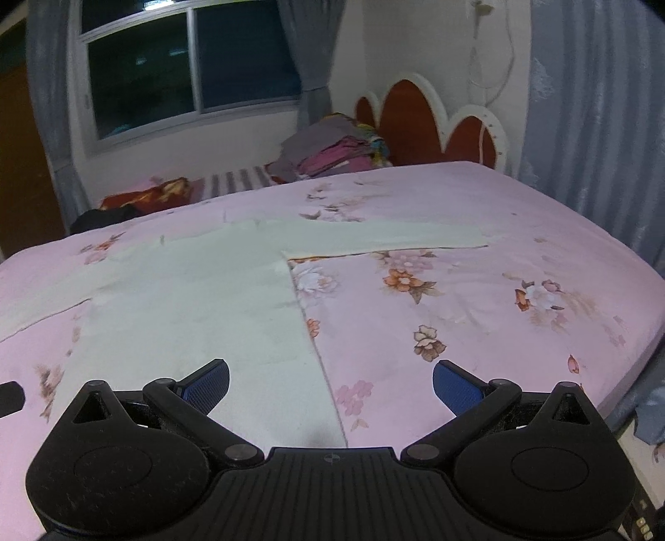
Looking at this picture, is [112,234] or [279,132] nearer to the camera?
[112,234]

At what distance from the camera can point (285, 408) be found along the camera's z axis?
285 mm

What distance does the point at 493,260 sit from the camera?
1.570 feet

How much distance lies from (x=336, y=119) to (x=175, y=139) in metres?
1.11

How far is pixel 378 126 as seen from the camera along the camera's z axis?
1761 millimetres

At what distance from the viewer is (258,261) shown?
50.9 centimetres

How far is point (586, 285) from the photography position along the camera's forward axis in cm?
40.9

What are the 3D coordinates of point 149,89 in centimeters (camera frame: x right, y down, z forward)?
(-124.5, -134.9, 153.1)

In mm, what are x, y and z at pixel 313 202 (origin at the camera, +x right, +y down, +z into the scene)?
(-41, -194, 707)

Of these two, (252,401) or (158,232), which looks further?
(158,232)

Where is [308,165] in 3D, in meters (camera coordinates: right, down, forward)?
(-0.121, -0.646, 1.579)

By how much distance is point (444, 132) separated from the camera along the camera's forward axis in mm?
1233

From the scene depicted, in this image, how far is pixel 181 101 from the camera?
1677 mm

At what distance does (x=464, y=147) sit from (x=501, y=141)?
0.682ft

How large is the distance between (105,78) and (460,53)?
2198 mm

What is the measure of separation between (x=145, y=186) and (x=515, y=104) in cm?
222.5

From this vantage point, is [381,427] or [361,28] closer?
[381,427]

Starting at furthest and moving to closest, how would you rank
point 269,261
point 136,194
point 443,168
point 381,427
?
1. point 136,194
2. point 443,168
3. point 269,261
4. point 381,427

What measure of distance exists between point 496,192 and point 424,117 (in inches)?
32.46

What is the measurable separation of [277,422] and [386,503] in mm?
256

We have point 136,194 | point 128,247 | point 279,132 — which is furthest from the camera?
point 279,132

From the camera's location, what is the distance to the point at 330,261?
0.50 meters

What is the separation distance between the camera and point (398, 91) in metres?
1.45
